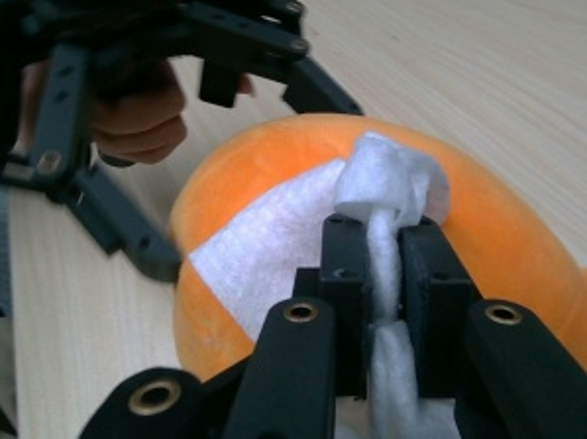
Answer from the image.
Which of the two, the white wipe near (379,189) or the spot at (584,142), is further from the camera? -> the spot at (584,142)
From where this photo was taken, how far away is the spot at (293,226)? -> around 9.9 centimetres
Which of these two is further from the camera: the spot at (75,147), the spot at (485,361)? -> the spot at (75,147)
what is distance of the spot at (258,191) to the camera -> around 11.6 centimetres
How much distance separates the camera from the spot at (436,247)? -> around 8.2 centimetres
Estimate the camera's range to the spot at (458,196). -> around 11.6 centimetres
